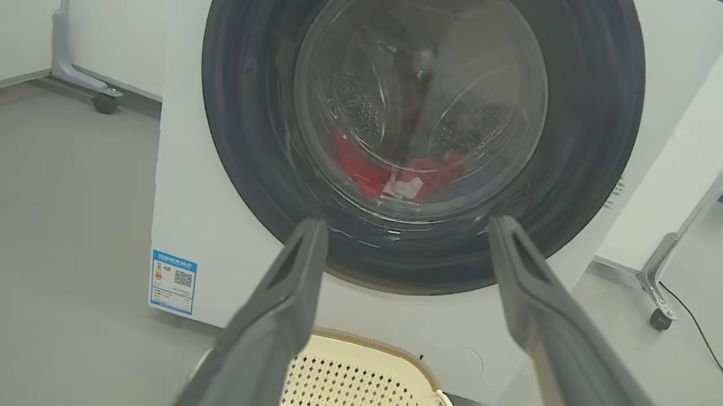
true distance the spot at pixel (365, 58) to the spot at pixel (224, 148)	19.2 cm.
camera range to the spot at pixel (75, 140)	98.7 cm.
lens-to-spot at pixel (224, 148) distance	47.3 cm.
